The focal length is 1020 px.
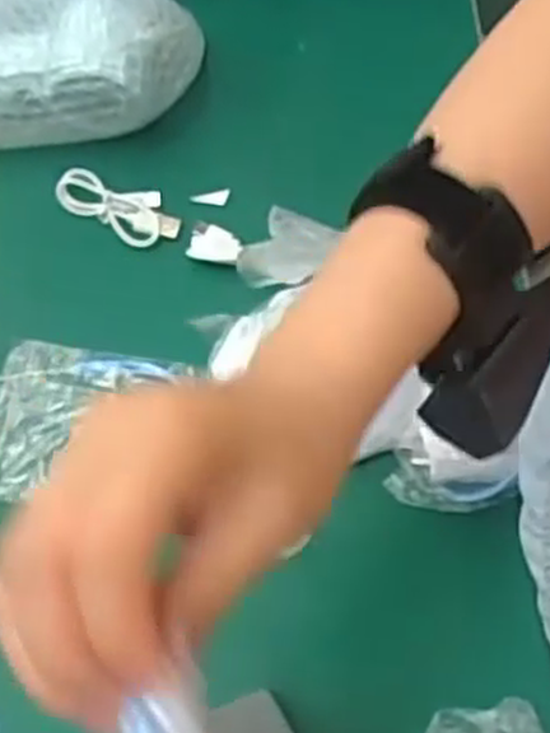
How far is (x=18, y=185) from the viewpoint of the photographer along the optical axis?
60.7 cm

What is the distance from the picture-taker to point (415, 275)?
30.8 cm

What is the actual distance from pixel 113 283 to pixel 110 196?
9.0 centimetres

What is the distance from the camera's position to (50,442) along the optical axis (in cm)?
52.6

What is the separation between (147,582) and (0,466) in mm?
322

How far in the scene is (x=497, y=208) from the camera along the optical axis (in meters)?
0.318

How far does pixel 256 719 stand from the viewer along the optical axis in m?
0.466

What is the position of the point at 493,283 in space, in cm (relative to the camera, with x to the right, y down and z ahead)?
(7.0, -2.7, 32.1)

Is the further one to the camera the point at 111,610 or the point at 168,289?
the point at 168,289

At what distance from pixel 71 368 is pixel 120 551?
333 millimetres

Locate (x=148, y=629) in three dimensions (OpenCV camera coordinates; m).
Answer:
(-0.027, 0.056, 0.221)

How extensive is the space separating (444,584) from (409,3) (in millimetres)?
366

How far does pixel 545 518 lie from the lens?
1.452 ft

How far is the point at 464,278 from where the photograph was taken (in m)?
0.315

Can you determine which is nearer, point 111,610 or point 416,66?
point 111,610

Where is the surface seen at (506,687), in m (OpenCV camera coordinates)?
(0.116, 0.162, 0.512)

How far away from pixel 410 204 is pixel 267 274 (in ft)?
0.696

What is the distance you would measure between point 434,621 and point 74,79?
342 mm

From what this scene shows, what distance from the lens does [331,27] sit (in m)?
0.629

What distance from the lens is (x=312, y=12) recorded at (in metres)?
0.626
